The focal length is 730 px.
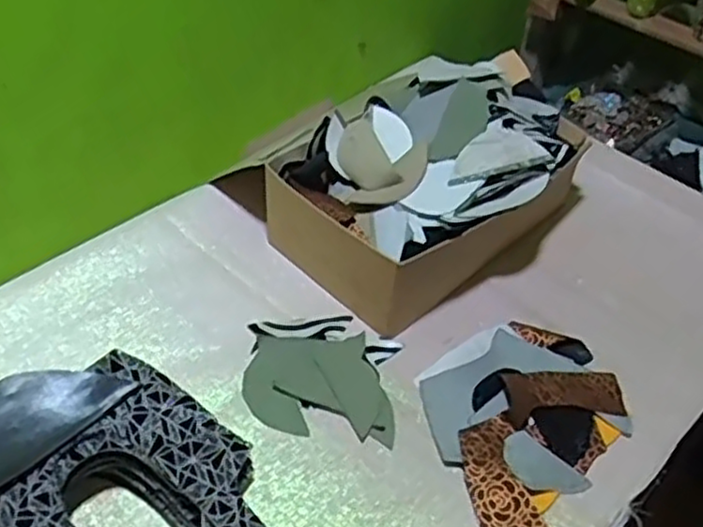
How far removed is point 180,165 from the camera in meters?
0.878

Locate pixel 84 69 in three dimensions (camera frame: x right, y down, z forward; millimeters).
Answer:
(-254, -185, 712)

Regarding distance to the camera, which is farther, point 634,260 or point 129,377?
point 634,260

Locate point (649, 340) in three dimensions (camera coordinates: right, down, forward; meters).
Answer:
(0.306, 0.080, 0.739)

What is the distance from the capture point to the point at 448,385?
0.691m

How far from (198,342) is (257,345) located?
61 millimetres

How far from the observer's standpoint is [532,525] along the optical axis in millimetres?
604

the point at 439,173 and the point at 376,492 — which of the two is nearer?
the point at 376,492

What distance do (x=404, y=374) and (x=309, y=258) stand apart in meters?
0.162

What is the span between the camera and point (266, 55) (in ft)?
2.921

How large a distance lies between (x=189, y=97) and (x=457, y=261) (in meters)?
0.354

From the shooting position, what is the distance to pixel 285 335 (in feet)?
2.413

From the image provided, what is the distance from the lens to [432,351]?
73.2 centimetres

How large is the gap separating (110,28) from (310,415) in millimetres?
414

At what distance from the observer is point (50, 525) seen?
0.532m

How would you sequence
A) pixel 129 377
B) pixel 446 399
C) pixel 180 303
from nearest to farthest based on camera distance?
pixel 129 377 → pixel 446 399 → pixel 180 303

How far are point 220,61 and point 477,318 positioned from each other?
411 mm

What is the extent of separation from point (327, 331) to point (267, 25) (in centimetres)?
38.0

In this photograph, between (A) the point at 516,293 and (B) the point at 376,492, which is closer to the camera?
(B) the point at 376,492

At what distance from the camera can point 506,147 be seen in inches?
29.50

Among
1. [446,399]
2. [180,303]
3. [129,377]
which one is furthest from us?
[180,303]

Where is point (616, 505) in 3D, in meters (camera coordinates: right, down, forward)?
(0.229, 0.210, 0.624)

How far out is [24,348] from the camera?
717 millimetres
